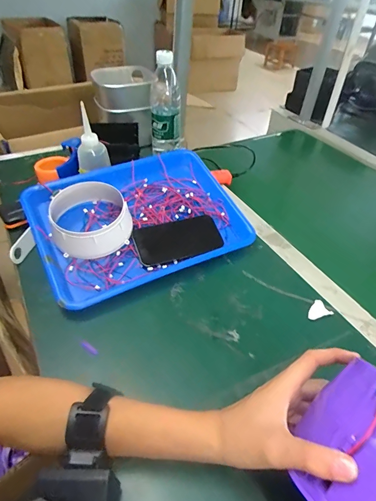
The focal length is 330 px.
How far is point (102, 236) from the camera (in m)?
0.495
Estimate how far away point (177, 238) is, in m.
0.536
